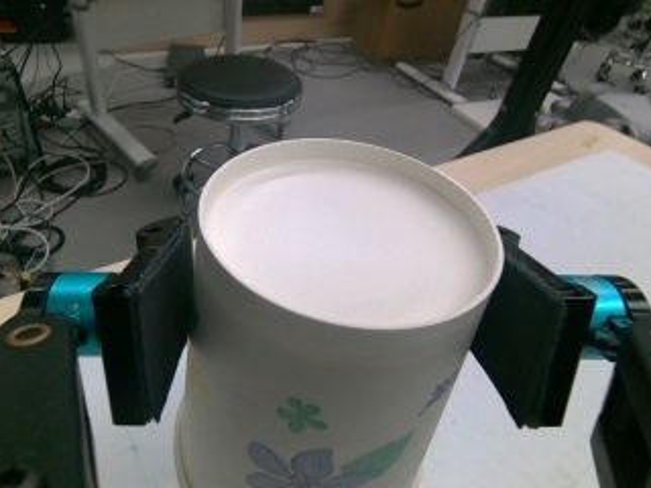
From the surface at (584,66) to the surface at (538,82) it is 2.13 m.
The distance from the surface at (590,202) to the surface at (578,383) is 0.24 m.
The difference in camera distance, the surface at (584,66) minus the surface at (578,383), is 2.70 m.
From where the picture was taken, the surface at (123,177) is about 1.40 m away.
As the crow flies, the surface at (123,177) to the surface at (501,181) is 1.26 m.
The surface at (538,82) appears at a camera distance of 1.29 m.
